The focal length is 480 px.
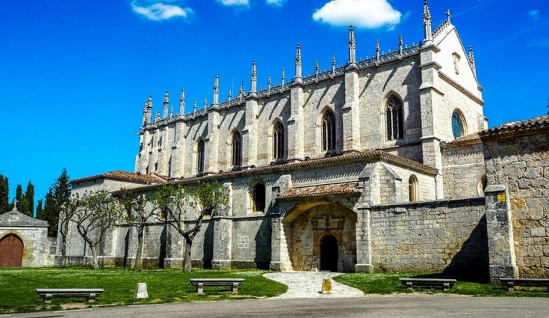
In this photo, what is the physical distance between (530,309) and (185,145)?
4351 centimetres

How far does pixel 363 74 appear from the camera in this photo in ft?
120

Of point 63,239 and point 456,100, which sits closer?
point 456,100

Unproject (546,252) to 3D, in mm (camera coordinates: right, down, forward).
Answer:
(9116, 3139, 16047)

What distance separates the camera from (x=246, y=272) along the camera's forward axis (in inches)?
1008

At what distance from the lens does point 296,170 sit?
98.1 ft

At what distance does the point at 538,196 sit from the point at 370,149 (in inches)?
723

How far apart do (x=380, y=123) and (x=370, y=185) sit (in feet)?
37.1

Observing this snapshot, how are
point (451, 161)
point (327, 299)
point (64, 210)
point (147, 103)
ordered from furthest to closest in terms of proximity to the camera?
point (147, 103) > point (64, 210) > point (451, 161) > point (327, 299)

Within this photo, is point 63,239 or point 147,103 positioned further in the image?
point 147,103

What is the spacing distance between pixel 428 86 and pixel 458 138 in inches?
156

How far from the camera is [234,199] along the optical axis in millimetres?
33062

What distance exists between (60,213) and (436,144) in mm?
32063

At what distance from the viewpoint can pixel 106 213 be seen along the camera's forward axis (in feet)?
124

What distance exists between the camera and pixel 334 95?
37.8 m

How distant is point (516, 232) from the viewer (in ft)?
54.6

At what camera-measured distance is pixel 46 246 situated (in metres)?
41.3

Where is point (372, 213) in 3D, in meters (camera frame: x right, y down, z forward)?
(4.93, 2.76, 24.02)

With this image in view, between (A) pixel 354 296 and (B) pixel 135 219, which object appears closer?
(A) pixel 354 296

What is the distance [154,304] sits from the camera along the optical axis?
13016mm

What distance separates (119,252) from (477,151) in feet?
94.7

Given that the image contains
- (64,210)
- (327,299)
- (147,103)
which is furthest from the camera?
(147,103)

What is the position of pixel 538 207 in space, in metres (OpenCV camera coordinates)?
(9.03, 1.65, 16.38)
